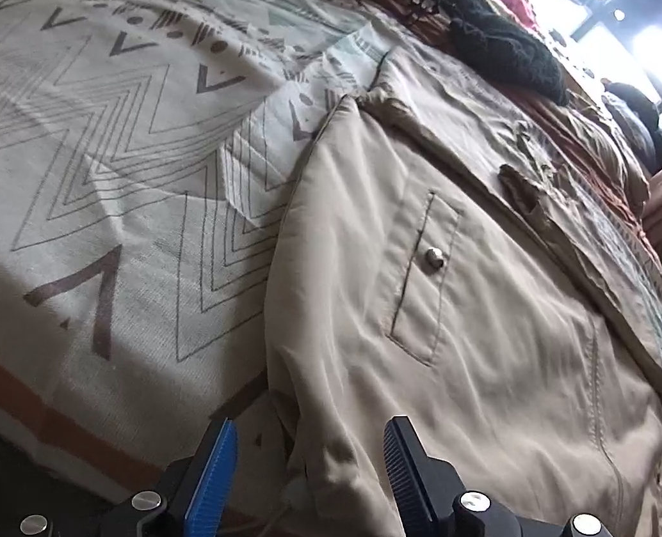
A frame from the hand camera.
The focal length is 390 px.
How far away from the viewer does the black knit garment at x=497, y=39 sit? Report lengths in millimeters.
roughly 775mm
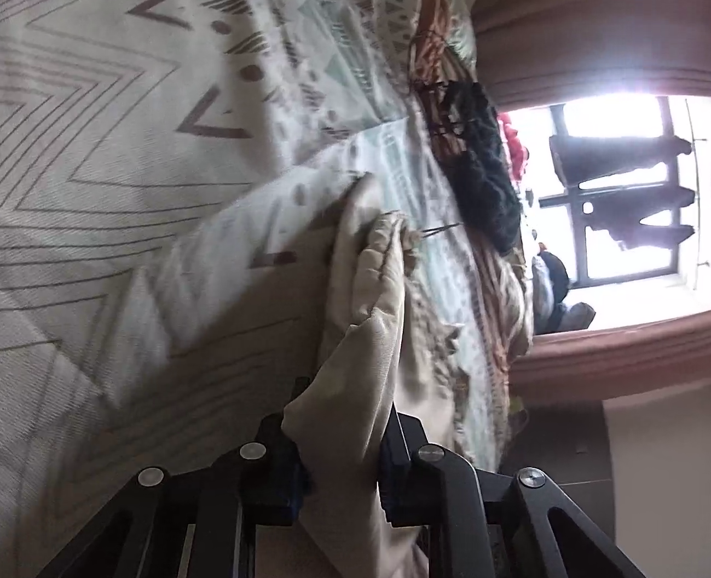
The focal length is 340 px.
How far away from the viewer does the spot at pixel x=141, y=354 sit? Report lengths in millimeters.
roughly 99mm
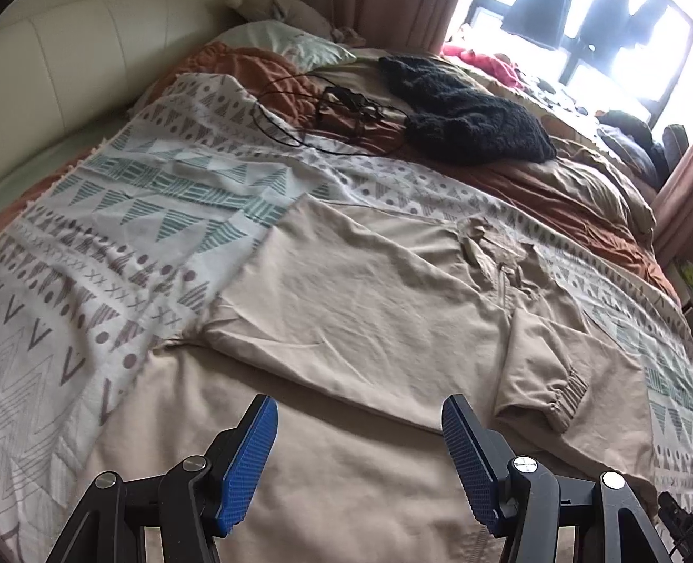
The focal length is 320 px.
How far away from the viewer does the black knitted garment at x=465, y=113 sit? Report lengths in millimeters.
roughly 728mm
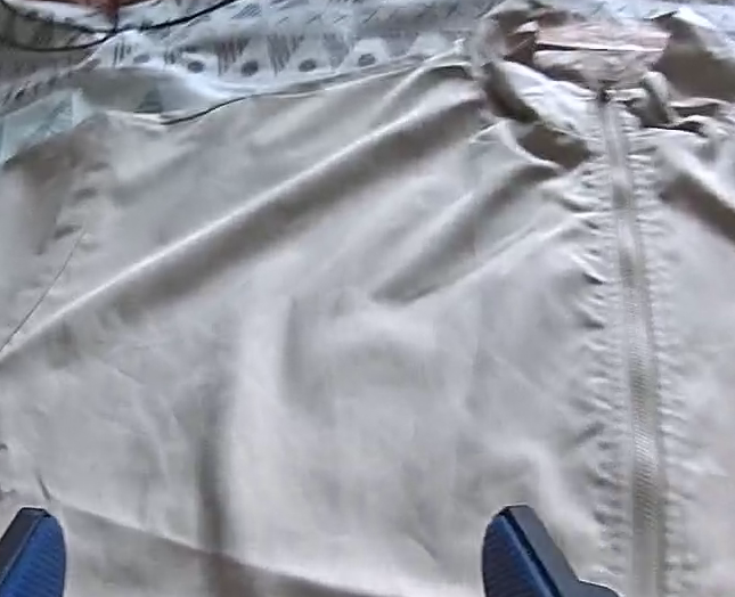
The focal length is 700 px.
How far away from the viewer does the spot at pixel x=409, y=95 sit? Report lengths in millimeters.
roughly 429mm
